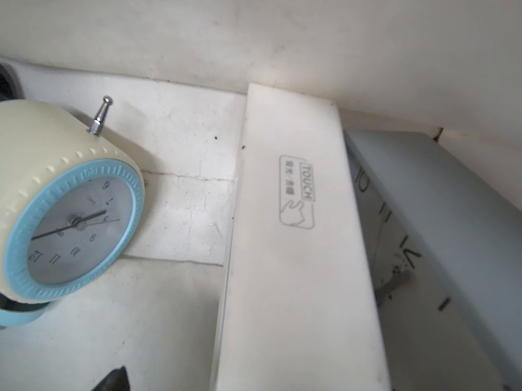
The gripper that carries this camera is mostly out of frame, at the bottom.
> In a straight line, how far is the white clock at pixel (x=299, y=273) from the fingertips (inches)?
about 1.6 inches
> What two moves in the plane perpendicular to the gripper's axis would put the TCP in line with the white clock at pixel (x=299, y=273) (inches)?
right 0.7 inches, up 1.5 inches
